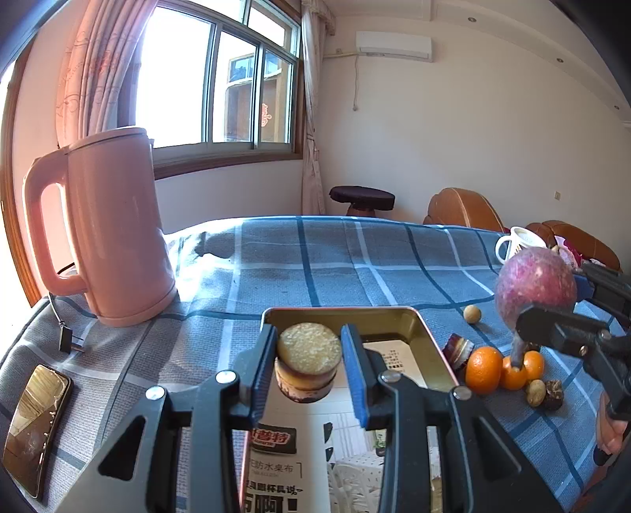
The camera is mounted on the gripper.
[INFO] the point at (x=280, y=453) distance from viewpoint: 13.4 centimetres
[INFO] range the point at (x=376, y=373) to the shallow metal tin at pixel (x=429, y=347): 13.8 centimetres
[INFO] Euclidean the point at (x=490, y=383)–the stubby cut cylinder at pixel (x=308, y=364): 18.0 centimetres
